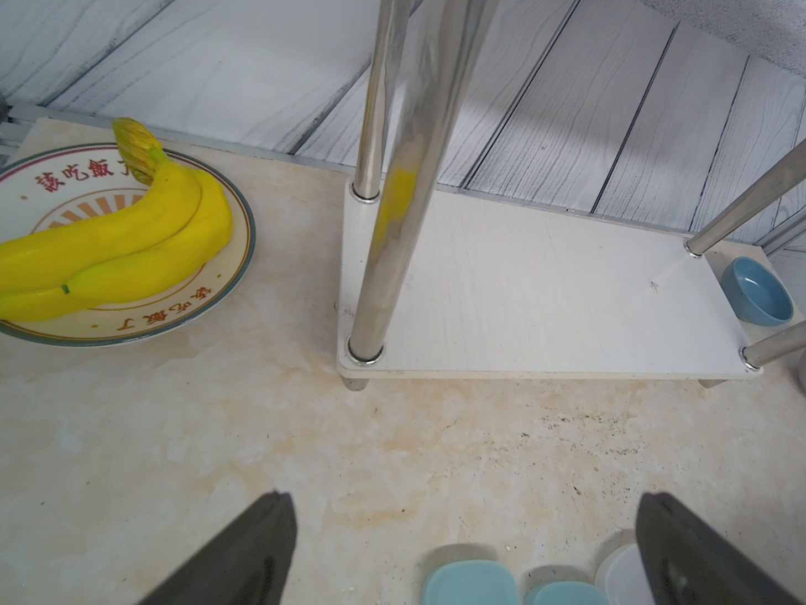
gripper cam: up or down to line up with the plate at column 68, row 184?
Up.

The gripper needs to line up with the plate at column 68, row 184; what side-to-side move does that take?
0.336 m to the left.

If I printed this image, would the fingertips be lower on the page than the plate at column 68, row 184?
Yes.

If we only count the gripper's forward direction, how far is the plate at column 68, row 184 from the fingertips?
0.266 m.

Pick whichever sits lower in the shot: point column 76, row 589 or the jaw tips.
Point column 76, row 589.

